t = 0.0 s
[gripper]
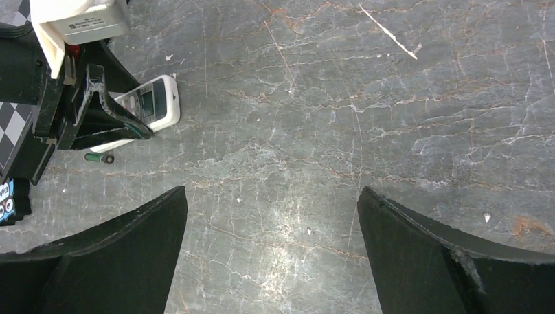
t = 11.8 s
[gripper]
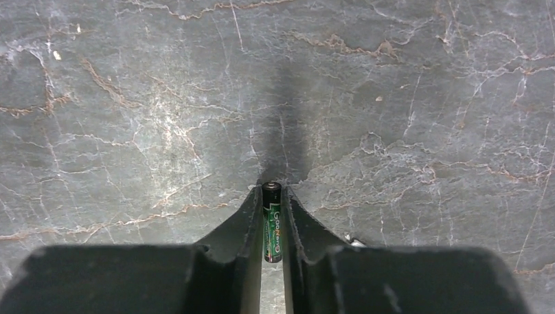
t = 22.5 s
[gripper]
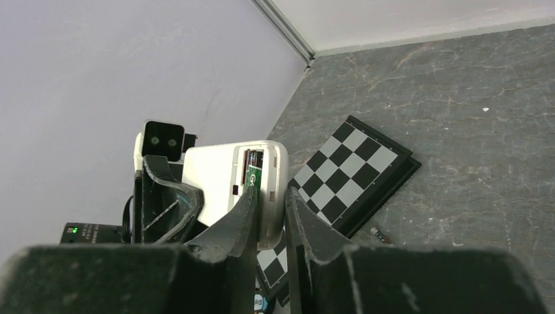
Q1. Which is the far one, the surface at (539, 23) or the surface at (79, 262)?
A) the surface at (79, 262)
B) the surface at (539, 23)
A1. B

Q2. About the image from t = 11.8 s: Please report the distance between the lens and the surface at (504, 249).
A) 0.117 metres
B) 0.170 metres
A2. B

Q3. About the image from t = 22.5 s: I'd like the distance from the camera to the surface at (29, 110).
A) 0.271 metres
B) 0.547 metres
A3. B

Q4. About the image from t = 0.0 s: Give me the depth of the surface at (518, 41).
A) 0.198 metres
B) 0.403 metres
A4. A

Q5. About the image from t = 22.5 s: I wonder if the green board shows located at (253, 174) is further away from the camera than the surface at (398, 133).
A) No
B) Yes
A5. A

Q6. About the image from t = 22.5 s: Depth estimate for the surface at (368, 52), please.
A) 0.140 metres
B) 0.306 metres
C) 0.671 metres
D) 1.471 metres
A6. C

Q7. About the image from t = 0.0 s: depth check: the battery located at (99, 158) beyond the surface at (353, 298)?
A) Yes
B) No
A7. A

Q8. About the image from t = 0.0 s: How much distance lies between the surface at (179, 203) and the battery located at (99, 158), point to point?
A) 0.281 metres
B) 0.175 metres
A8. A

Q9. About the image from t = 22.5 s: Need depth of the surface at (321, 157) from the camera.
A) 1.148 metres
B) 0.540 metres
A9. B

